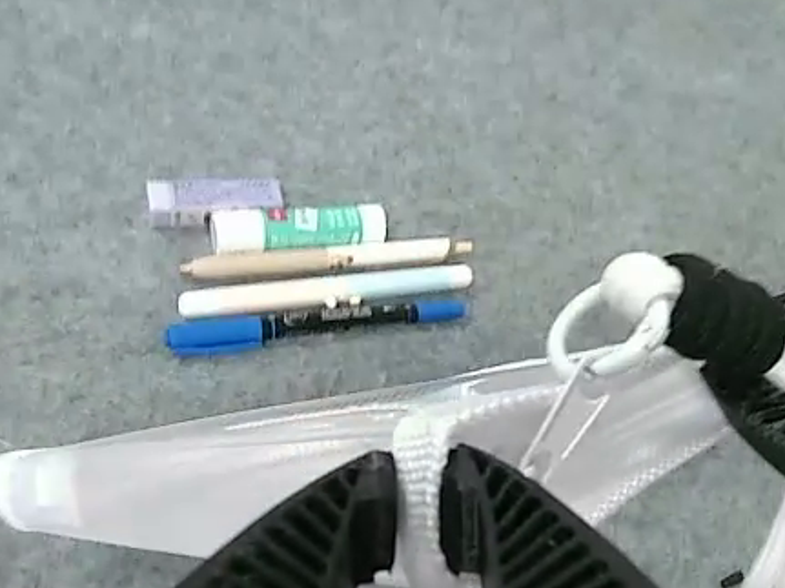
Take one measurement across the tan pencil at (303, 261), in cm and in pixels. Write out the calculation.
Actual size ≈ 15.4 cm
Edge pixels: (181, 272), (473, 248)
Size in pixels = sqrt((473 - 181)^2 + (272 - 248)^2) = 293 px
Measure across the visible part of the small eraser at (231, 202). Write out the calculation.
Actual size ≈ 6.4 cm
Edge pixels: (148, 202), (283, 202)
Size in pixels = 283 - 148 = 135 px
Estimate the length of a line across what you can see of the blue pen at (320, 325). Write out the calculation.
Actual size ≈ 14.7 cm
Edge pixels: (166, 341), (465, 312)
Size in pixels = sqrt((465 - 166)^2 + (341 - 312)^2) = 300 px
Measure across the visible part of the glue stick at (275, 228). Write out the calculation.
Actual size ≈ 8.8 cm
Edge pixels: (212, 233), (384, 220)
Size in pixels = sqrt((384 - 212)^2 + (233 - 220)^2) = 172 px
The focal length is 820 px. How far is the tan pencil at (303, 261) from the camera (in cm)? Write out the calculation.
Depth = focal length * actual size / size in pixels = 820 * 15.4 / 293 = 43.1 cm
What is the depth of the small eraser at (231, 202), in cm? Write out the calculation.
Depth = focal length * actual size / size in pixels = 820 * 6.4 / 135 = 38.9 cm
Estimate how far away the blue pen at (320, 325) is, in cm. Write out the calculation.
Depth = focal length * actual size / size in pixels = 820 * 14.7 / 300 = 40.2 cm
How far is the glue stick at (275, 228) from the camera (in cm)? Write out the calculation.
Depth = focal length * actual size / size in pixels = 820 * 8.8 / 172 = 42.0 cm
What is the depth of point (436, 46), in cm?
52.2
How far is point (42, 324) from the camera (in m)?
0.35
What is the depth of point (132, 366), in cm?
35.8
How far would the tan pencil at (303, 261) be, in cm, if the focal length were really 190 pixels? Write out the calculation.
Depth = focal length * actual size / size in pixels = 190 * 15.4 / 293 = 10.0 cm
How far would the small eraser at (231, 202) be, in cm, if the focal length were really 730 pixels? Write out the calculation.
Depth = focal length * actual size / size in pixels = 730 * 6.4 / 135 = 34.6 cm
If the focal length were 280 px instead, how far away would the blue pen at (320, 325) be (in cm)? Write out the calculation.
Depth = focal length * actual size / size in pixels = 280 * 14.7 / 300 = 13.7 cm
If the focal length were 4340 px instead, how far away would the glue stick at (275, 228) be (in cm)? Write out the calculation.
Depth = focal length * actual size / size in pixels = 4340 * 8.8 / 172 = 222.0 cm
